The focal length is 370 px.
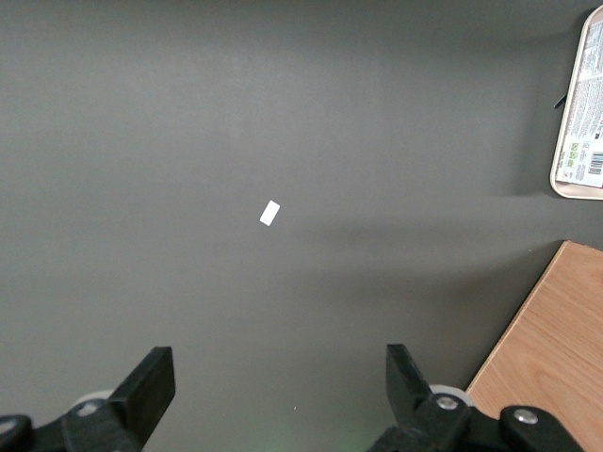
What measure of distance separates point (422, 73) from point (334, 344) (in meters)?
0.45

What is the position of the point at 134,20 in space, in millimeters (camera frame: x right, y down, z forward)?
(-230, -286, 492)

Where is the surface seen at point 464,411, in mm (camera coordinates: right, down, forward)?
(42, 47, 94)

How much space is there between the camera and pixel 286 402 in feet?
2.17

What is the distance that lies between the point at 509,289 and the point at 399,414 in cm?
57.4

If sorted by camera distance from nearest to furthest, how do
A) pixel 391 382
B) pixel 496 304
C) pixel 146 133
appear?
pixel 391 382 → pixel 146 133 → pixel 496 304

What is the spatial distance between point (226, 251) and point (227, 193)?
0.09 metres

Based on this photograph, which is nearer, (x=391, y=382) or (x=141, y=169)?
(x=391, y=382)

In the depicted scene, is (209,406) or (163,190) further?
(209,406)

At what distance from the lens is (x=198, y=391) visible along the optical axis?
65.1 centimetres

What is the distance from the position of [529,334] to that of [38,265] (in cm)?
78.5

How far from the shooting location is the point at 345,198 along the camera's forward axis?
55.9 cm

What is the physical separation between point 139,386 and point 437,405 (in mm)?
87

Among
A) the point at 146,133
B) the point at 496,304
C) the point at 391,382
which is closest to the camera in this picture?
the point at 391,382

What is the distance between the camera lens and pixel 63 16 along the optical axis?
1.605 ft

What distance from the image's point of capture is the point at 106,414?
94 millimetres

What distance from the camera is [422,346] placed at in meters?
0.63

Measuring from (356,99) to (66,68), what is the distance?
410 millimetres

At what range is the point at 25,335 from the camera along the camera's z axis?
61.5cm

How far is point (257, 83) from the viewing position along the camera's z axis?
515mm

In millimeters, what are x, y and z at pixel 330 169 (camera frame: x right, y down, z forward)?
(39, -91, 548)

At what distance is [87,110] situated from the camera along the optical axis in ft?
1.72
